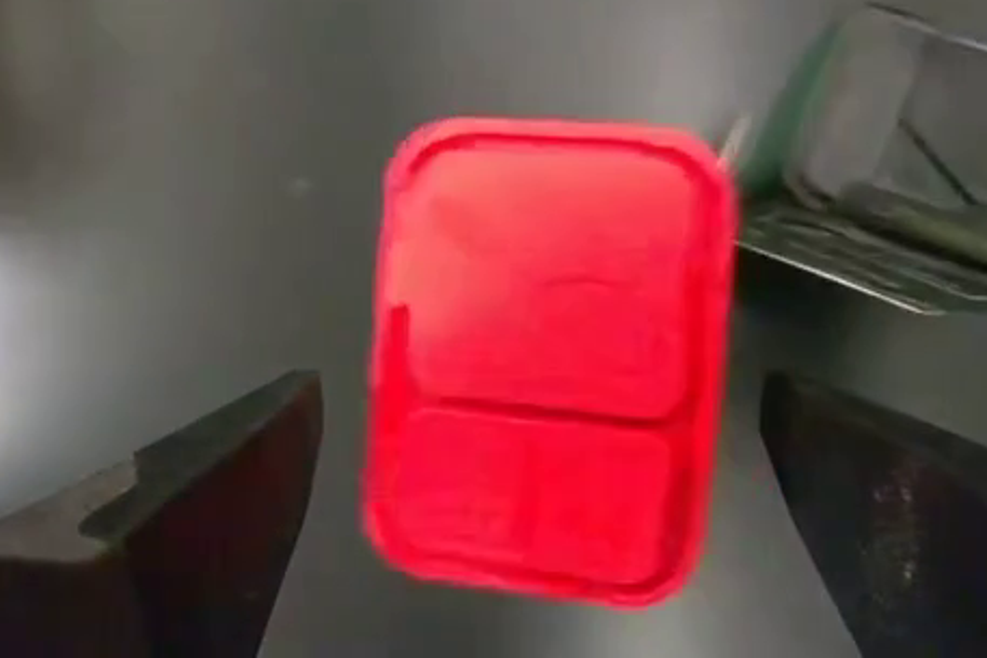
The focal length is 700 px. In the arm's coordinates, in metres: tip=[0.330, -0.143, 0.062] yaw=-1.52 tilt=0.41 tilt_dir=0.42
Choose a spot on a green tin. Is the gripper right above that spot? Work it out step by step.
Green tin: pixel (953, 162)
Going straight down, the gripper lands at: (545, 399)
Gap right in the image ≈ 0.090 m
Gap up in the image ≈ 0.046 m
Image right, in the arm's axes = (cos(yaw), sin(yaw)) = (cos(-1.52), sin(-1.52)) = (0.051, -0.999)
Image up, in the arm's axes = (-sin(yaw), cos(yaw)) = (0.999, 0.051)
Move = gap right · image right + gap up · image up = 0.090 · (0.051, -0.999) + 0.046 · (0.999, 0.051) = (0.051, -0.088) m
New position = tip + move = (0.330, -0.143) + (0.051, -0.088) = (0.381, -0.231) m
Length of the move = √(0.051² + (-0.088)²) = 0.102 m
Lined up (within 0.02 m)? 0.102 ≥ 0.02, so no
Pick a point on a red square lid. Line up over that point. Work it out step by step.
Red square lid: pixel (553, 357)
Going straight down, the gripper lands at: (545, 399)
Gap right in the image ≈ 0.002 m
Gap up in the image ≈ 0.008 m
Image right, in the arm's axes = (cos(yaw), sin(yaw)) = (cos(-1.52), sin(-1.52)) = (0.051, -0.999)
Image up, in the arm's axes = (-sin(yaw), cos(yaw)) = (0.999, 0.051)
Move = gap right · image right + gap up · image up = 0.002 · (0.051, -0.999) + 0.008 · (0.999, 0.051) = (0.008, -0.002) m
New position = tip + move = (0.330, -0.143) + (0.008, -0.002) = (0.338, -0.145) m
Length of the move = √(0.008² + (-0.002)²) = 0.008 m
Lined up to begin with (within 0.02 m)? 0.008 < 0.02, so yes
